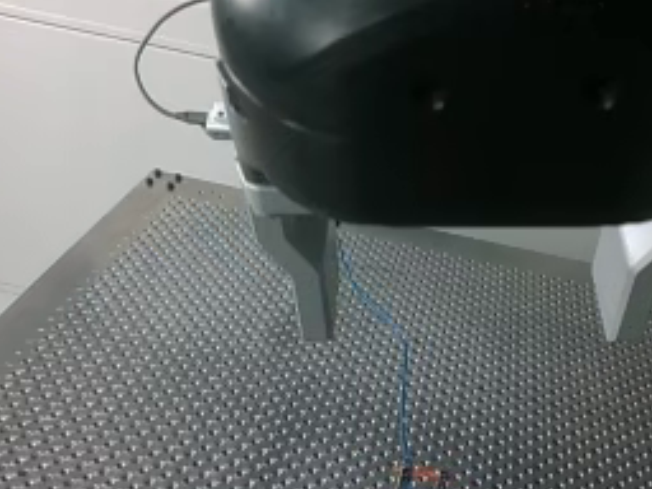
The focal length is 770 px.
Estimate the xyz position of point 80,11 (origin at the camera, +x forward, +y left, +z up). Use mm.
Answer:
(1608, 475, 453)

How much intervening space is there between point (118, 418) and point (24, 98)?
1.176 m

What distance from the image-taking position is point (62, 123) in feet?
5.694

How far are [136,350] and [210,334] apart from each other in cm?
7.8

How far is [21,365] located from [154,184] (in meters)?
0.414

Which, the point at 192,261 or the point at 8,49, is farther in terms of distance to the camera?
the point at 8,49

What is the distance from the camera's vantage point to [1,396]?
2.453 feet

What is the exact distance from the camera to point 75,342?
0.823 m

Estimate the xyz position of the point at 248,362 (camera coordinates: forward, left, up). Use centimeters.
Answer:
(82.1, 8.1, -12.5)

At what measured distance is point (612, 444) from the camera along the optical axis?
0.765 meters

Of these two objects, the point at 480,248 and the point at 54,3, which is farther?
the point at 54,3

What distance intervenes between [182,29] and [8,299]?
0.857m

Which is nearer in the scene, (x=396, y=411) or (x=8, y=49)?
(x=396, y=411)

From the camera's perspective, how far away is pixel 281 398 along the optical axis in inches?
30.67

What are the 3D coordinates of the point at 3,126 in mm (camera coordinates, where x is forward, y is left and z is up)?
(1774, 686, 252)

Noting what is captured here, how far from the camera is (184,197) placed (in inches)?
44.07

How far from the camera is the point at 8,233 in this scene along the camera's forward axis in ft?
6.308

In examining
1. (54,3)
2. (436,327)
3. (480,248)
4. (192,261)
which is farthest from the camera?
(54,3)

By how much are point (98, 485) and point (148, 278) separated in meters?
0.313

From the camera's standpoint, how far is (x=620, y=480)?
723 millimetres

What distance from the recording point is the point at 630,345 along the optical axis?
0.920 m

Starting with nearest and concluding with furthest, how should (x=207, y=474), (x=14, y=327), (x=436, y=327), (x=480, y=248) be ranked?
(x=207, y=474)
(x=14, y=327)
(x=436, y=327)
(x=480, y=248)

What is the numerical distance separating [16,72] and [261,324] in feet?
3.547
